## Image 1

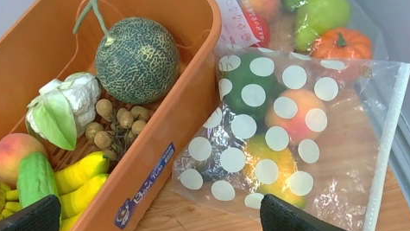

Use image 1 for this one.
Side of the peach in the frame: right.
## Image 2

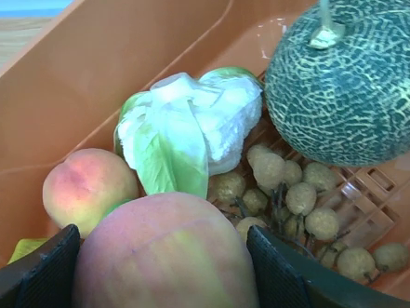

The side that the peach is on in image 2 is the left.
